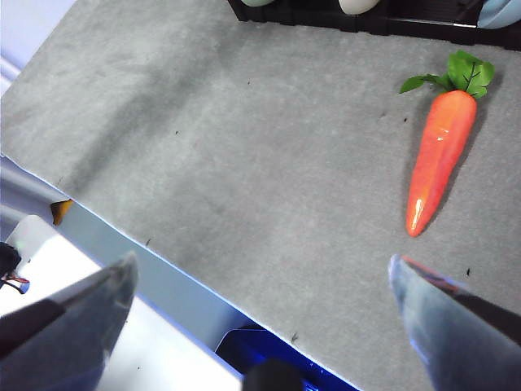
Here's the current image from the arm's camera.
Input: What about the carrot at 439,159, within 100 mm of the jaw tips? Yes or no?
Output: No.
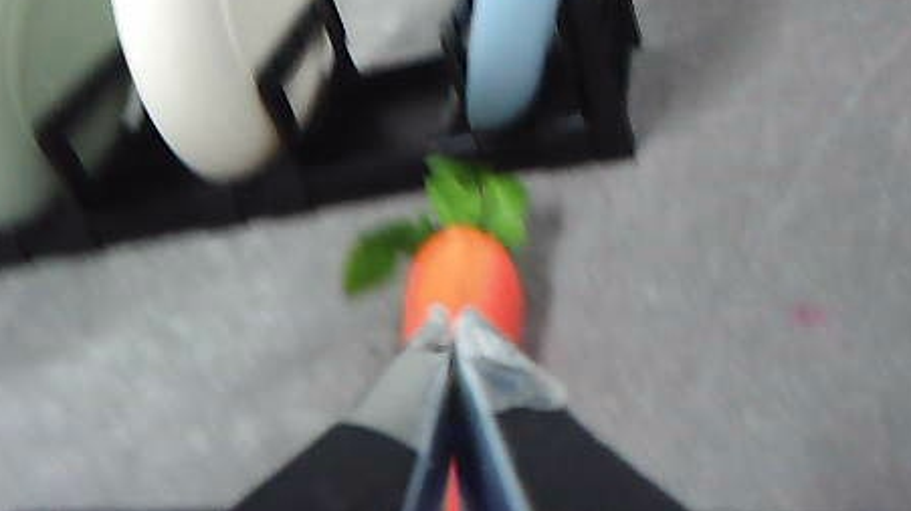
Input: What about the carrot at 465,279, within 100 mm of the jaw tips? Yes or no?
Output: No.
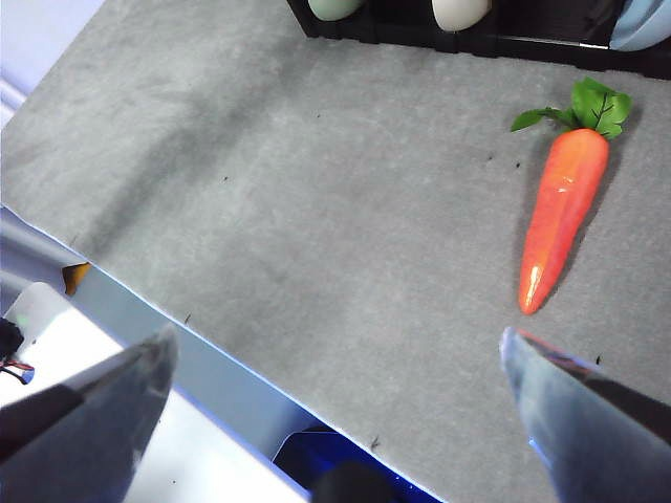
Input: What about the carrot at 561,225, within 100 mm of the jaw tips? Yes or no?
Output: No.
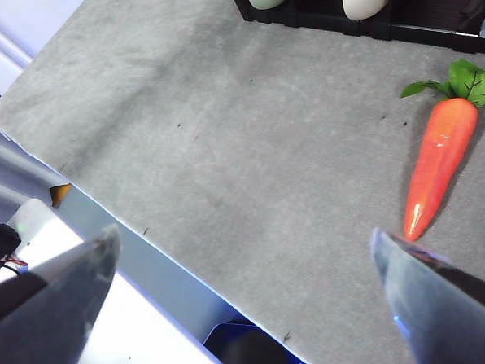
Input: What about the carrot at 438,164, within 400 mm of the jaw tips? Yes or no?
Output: Yes.
